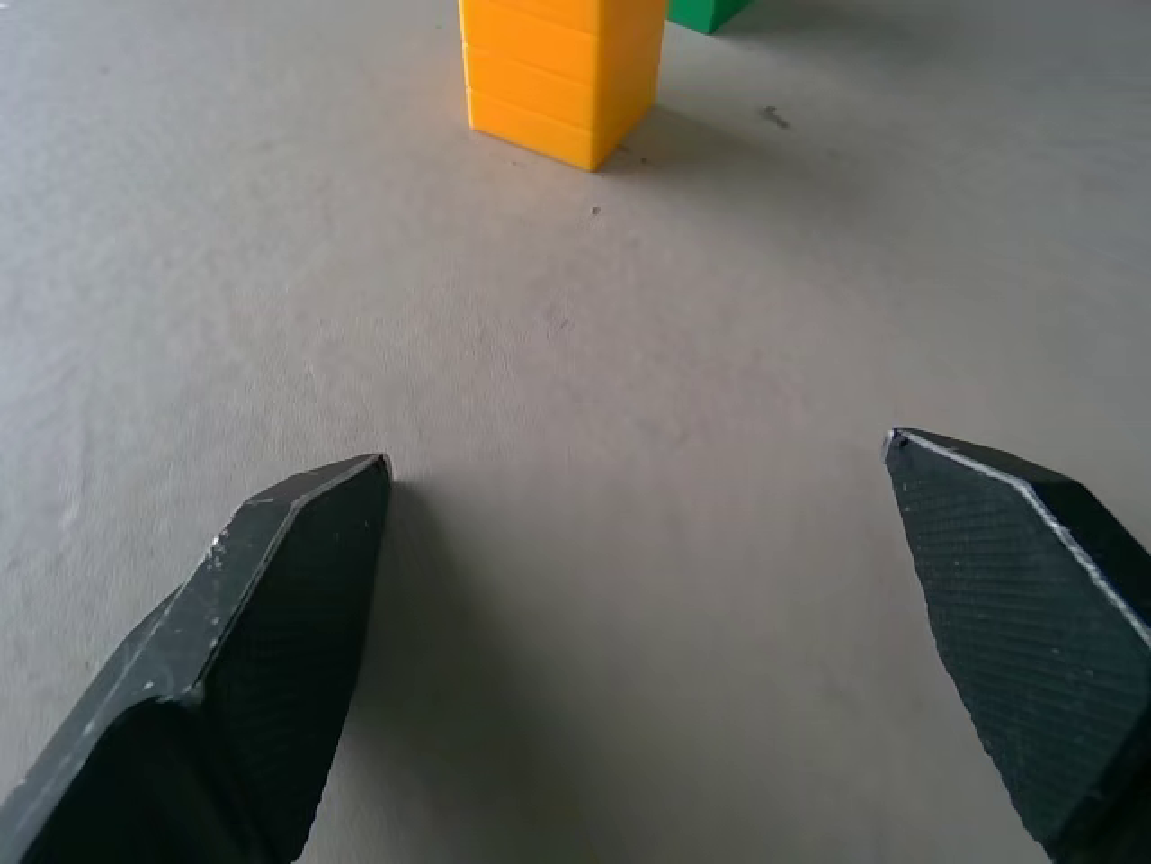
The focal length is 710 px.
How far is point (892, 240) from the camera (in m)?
0.143
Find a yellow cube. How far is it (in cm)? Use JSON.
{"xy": [560, 74], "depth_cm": 13.5}
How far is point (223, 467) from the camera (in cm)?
10.5
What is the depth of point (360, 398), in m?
0.114
